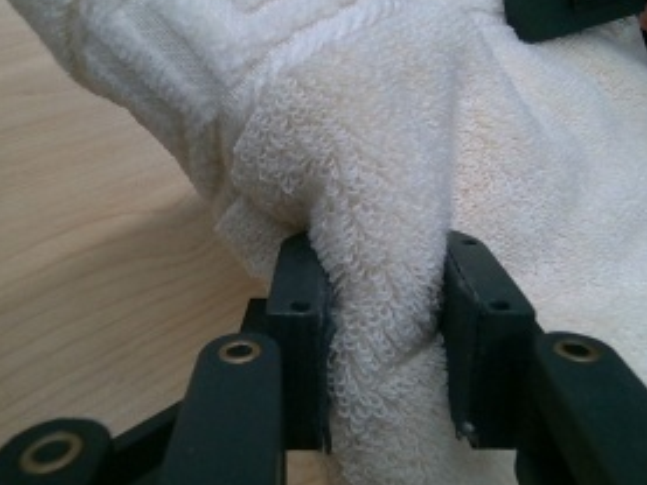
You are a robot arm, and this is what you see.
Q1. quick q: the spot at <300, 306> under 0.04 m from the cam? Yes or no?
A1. no

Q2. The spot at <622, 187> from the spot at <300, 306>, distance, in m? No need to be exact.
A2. 0.10 m

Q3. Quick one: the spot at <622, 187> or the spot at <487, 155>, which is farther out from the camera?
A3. the spot at <622, 187>

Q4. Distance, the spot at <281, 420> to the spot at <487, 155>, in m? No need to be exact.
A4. 0.07 m

